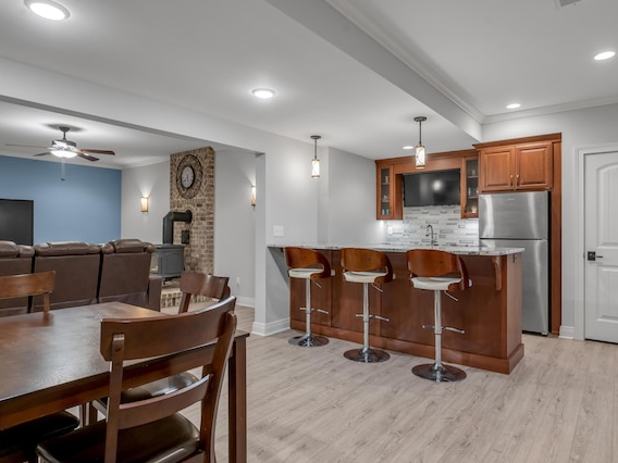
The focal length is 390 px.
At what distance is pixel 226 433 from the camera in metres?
2.32

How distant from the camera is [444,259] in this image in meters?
2.95

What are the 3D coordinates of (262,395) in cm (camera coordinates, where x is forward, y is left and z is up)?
(284, 33, -118)

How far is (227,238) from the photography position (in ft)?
21.5

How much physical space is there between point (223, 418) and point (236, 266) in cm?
403

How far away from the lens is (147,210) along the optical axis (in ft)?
25.9

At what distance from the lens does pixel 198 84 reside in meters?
3.17

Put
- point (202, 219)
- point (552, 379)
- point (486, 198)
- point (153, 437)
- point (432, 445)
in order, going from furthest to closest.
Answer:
1. point (202, 219)
2. point (486, 198)
3. point (552, 379)
4. point (432, 445)
5. point (153, 437)

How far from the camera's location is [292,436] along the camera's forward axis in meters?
2.27

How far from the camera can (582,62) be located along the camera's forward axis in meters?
3.15

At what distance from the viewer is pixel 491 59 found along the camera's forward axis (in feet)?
10.2

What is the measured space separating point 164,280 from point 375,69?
214 inches

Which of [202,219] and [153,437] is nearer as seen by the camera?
[153,437]

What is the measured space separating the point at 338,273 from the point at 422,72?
2147 mm

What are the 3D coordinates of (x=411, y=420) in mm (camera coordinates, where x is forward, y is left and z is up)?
(2431, -647, -1186)

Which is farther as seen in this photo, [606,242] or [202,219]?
[202,219]

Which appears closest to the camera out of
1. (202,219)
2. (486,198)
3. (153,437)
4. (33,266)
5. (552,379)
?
(153,437)

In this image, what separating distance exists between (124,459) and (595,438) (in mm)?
2440

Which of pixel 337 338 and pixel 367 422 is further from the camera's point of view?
pixel 337 338

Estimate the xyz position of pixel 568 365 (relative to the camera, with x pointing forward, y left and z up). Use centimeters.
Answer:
(333, -227, -117)

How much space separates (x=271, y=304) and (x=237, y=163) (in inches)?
108

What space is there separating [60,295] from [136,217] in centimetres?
459

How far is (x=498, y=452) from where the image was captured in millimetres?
2059
